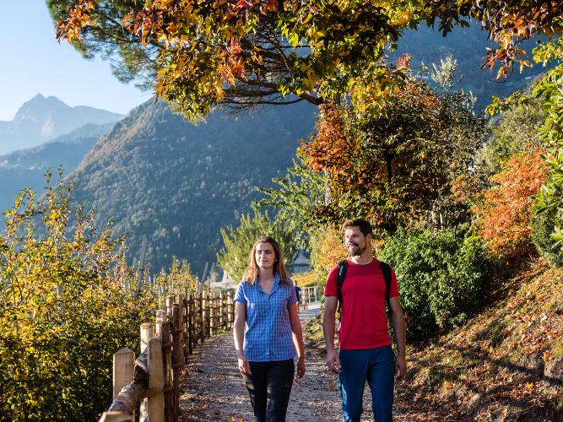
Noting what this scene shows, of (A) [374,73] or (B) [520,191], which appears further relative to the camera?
(B) [520,191]

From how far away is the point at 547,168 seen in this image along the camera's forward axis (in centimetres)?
768

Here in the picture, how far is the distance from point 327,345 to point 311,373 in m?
5.84

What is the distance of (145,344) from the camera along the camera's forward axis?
3792 mm

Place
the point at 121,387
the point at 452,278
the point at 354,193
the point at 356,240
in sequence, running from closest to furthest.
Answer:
the point at 121,387, the point at 356,240, the point at 452,278, the point at 354,193

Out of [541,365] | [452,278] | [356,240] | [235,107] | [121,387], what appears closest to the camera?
[121,387]

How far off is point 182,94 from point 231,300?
1400 cm

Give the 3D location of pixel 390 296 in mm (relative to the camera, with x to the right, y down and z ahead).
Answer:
(800, 629, 3956)

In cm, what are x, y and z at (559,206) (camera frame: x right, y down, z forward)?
(223, -4, 434)

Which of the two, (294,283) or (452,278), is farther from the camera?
(452,278)

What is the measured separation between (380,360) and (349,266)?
696 millimetres

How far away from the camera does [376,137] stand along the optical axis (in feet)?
36.1

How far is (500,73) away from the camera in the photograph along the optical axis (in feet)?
19.0

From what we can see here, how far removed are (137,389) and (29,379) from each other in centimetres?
164

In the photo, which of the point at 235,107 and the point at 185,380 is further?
the point at 235,107

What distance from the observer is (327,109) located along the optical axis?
11466 mm

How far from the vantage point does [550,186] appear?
423 centimetres

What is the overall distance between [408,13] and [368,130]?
5192mm

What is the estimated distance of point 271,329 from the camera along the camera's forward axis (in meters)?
3.85

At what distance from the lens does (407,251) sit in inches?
351

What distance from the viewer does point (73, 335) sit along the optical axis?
4.94m

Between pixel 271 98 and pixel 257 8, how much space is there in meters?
10.5

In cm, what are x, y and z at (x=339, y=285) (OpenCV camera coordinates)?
(42, 54, 392)
